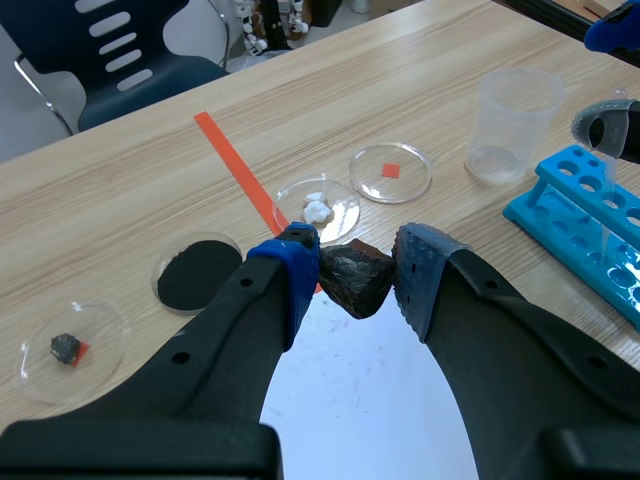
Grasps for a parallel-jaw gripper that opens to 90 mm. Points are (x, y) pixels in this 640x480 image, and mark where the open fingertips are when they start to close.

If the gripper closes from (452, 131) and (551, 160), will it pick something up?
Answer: No

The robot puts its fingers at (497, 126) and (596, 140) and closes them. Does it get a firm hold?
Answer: No

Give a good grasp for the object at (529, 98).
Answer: [[466, 104], [560, 126]]

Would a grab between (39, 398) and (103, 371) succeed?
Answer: No

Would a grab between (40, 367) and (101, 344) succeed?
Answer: Yes

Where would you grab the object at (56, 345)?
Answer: [[48, 359], [93, 345]]

